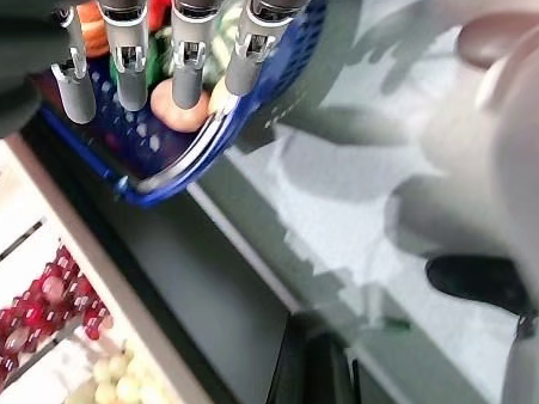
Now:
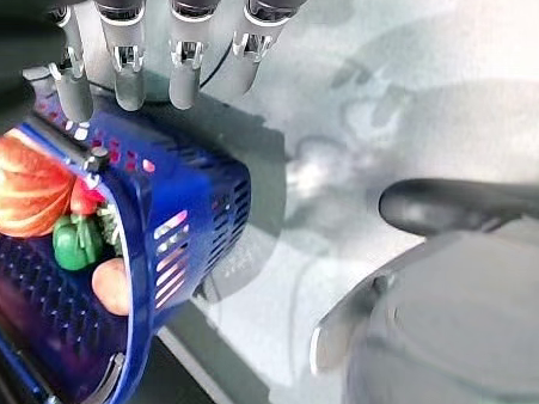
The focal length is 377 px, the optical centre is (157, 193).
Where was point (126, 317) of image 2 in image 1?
[188, 133]
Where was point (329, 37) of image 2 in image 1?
out of view
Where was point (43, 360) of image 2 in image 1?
[112, 154]
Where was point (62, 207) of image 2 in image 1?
hidden
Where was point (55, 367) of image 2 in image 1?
[124, 161]
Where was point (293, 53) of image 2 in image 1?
out of view
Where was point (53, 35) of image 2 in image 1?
on the gripper
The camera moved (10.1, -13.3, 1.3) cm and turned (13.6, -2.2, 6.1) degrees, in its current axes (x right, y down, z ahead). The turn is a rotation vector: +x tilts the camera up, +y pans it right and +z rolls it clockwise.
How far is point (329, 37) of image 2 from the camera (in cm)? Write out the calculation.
Match in image 1: out of view, so can't triangulate
Estimated depth ≈ 52.0 cm
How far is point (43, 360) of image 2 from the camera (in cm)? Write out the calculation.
Match in image 1: (112, 154)
Lens distortion: small
Without the rotation = (112, 154) rotated by (-13.6, 2.2, -6.1) degrees = (127, 248)
Disparity in y = 248 - 360 = -112 px
Pixels from centre = 248 - 193 = 55 px
Depth = (focal length * move down - pixels from centre * move ahead) / disparity = (377 * (-13.3) - 55 * 1.3) / (-112) = (-5014.1 - 71.5) / (-112) = -5085.6 / (-112) = 45.4 cm
